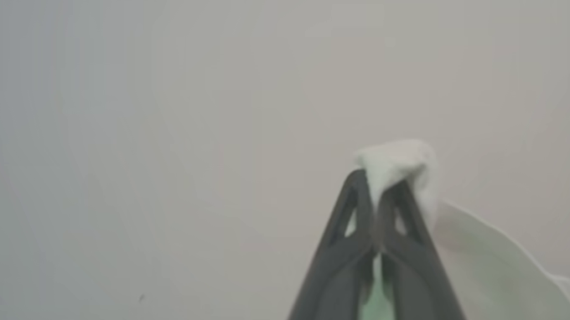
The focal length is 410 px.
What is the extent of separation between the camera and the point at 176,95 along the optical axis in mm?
364

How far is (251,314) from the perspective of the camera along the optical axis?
416mm

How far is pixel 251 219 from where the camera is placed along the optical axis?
38.9 centimetres

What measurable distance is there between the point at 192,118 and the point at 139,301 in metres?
0.189

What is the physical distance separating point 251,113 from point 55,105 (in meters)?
0.160

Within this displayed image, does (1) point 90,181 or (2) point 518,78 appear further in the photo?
(1) point 90,181

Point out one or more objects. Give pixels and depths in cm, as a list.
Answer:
- plain pale wall (99, 33): 36.1 cm

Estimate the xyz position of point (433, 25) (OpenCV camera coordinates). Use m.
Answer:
(0.118, -0.109, 0.313)

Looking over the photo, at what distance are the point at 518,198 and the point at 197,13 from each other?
1.022ft

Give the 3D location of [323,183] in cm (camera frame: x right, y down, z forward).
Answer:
(3.4, 2.0, 36.4)

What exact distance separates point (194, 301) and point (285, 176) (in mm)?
154

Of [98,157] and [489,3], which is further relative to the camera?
[98,157]

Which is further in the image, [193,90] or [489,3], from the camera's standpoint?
[193,90]

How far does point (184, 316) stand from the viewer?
0.427 m

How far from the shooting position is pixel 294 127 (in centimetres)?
35.5

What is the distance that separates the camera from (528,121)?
315mm

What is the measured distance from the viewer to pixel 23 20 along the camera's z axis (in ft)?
1.225

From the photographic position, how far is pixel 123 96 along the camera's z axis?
1.219 ft
